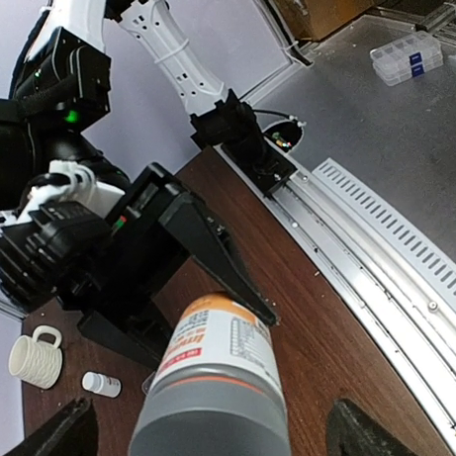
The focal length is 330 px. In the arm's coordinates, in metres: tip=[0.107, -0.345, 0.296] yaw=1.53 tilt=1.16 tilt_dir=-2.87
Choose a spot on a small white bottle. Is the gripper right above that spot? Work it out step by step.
Small white bottle: pixel (102, 385)
Spot straight below the gripper: (212, 420)
Offset right in the picture ≈ -0.373 m
Offset up in the picture ≈ 0.095 m
Picture right, in the arm's axes = (cos(yaw), sin(yaw)) = (cos(1.53), sin(1.53)) = (0.041, 0.999)
Picture up, in the arm's axes = (-sin(yaw), cos(yaw)) = (-0.999, 0.041)
Move = offset right × picture right + offset up × picture up = -0.373 × (0.041, 0.999) + 0.095 × (-0.999, 0.041) = (-0.110, -0.369) m
Target = tip + move = (0.107, -0.345) + (-0.110, -0.369) = (-0.003, -0.714) m
Distance to move = √((-0.110)² + (-0.369)²) = 0.385 m
Lined up (within 0.02 m)? 0.385 ≥ 0.02, so no
